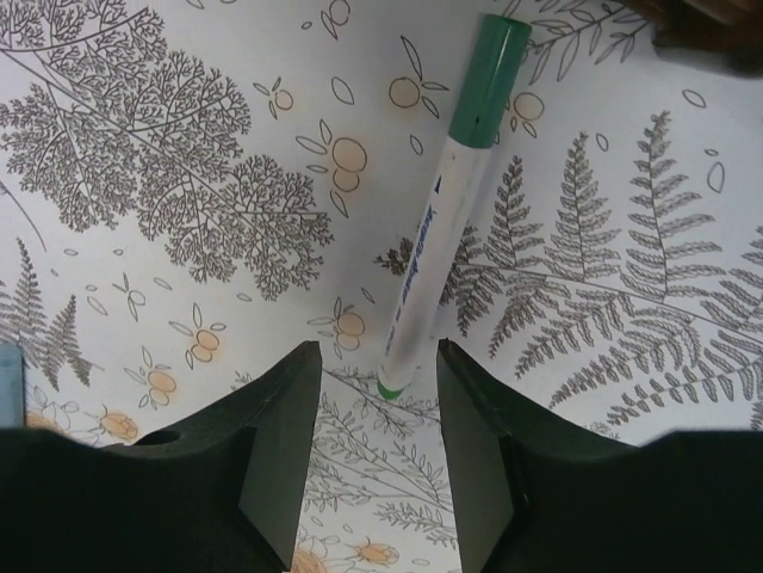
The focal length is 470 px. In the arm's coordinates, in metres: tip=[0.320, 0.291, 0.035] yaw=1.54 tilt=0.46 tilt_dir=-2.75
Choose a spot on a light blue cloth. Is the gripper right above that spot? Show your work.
Light blue cloth: at (12, 364)
Going straight down, the gripper lands at: (386, 327)
Error right in the picture ≈ -0.172 m
Error up in the picture ≈ -0.039 m
Picture right, in the arm's axes = (cos(yaw), sin(yaw)) = (cos(1.54), sin(1.54)) = (0.031, 1.000)
Picture up, in the arm's axes = (-sin(yaw), cos(yaw)) = (-1.000, 0.031)
Move = error right · picture right + error up · picture up = -0.172 · (0.031, 1.000) + (-0.039) · (-1.000, 0.031) = (0.034, -0.173) m
New position = tip + move = (0.320, 0.291) + (0.034, -0.173) = (0.354, 0.118) m
Length of the move = √(0.034² + (-0.173)²) = 0.176 m
Lined up (within 0.02 m)? 0.176 ≥ 0.02, so no
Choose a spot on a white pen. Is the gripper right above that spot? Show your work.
White pen: at (502, 41)
Going straight down, the gripper lands at: (386, 327)
Error right in the picture ≈ 0.029 m
Error up in the picture ≈ 0.087 m
Picture right, in the arm's axes = (cos(yaw), sin(yaw)) = (cos(1.54), sin(1.54)) = (0.031, 1.000)
Picture up, in the arm's axes = (-sin(yaw), cos(yaw)) = (-1.000, 0.031)
Move = error right · picture right + error up · picture up = 0.029 · (0.031, 1.000) + 0.087 · (-1.000, 0.031) = (-0.086, 0.032) m
New position = tip + move = (0.320, 0.291) + (-0.086, 0.032) = (0.234, 0.323) m
Length of the move = √((-0.086)² + 0.032²) = 0.092 m
Lined up (within 0.02 m)? 0.092 ≥ 0.02, so no
